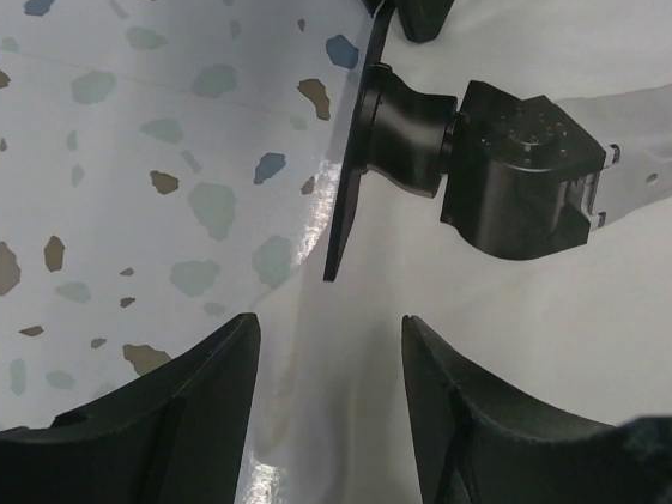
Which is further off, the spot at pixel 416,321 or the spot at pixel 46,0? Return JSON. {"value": "spot at pixel 46,0"}
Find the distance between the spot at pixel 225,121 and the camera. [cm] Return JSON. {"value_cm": 19.1}
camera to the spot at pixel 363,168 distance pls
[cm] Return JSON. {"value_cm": 17.8}
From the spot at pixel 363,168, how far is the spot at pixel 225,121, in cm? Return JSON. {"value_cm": 6.1}
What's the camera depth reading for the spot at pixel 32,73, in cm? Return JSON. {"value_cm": 19.4}
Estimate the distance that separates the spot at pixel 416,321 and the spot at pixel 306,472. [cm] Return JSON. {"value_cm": 8.9}
